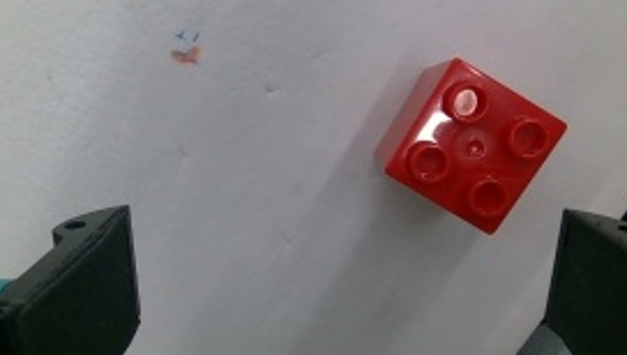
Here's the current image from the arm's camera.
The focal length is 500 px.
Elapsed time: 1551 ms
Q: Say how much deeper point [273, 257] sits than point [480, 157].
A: 5 cm
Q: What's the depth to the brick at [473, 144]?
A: 12 cm
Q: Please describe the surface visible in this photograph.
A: The surface is plain and whitish-grey, with a few small marks on it.
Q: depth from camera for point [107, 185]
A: 17 cm
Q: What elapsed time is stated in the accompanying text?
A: 1551 ms
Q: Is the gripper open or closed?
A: The gripper is open.
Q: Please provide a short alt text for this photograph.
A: A red toy brick with four studs lies between the dark jaws of a gripper.
